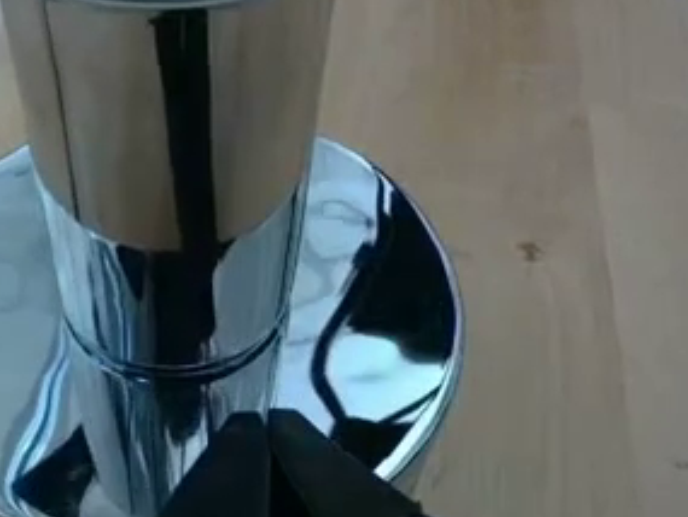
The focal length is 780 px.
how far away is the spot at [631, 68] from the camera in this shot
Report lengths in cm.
21.3
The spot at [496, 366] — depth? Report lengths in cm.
14.5
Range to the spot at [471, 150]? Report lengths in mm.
185
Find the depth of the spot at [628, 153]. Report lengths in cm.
19.0
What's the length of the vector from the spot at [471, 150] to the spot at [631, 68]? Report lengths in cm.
5.6
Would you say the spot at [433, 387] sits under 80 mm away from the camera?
No
